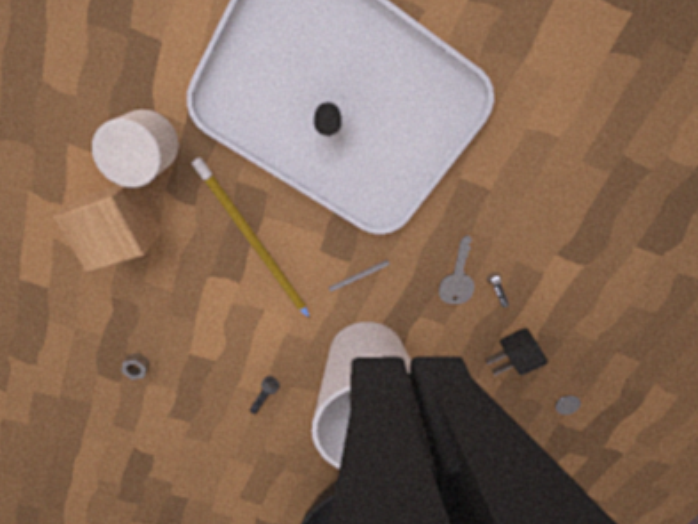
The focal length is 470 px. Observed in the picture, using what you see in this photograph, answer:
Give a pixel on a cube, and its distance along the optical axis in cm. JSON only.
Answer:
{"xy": [109, 226], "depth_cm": 28.7}

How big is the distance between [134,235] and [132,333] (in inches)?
4.68

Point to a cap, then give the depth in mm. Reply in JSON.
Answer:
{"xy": [327, 119], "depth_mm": 281}

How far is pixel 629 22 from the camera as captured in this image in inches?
11.50

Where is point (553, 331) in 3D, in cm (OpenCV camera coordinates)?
(16.3, 5.5, 39.2)

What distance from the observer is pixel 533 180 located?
1.095 feet

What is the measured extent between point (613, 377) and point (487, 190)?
8.21 inches

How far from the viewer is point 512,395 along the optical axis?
1.379 ft

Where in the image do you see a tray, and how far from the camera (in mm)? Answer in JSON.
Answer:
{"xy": [349, 61], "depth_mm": 289}

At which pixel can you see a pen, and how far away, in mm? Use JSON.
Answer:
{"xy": [249, 233], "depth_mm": 333}

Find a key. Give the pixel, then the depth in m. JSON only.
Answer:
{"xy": [457, 279], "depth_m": 0.363}

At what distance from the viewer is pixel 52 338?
37.4 centimetres

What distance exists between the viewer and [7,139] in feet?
0.984

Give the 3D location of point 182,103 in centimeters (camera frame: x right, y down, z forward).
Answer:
(-11.1, -10.5, 29.7)

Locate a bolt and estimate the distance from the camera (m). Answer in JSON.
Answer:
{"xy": [498, 286], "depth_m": 0.362}

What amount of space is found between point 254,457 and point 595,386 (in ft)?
1.020

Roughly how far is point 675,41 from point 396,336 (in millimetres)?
264

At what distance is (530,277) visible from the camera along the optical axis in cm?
36.9

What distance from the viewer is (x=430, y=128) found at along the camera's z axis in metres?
0.311

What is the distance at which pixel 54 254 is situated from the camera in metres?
0.340
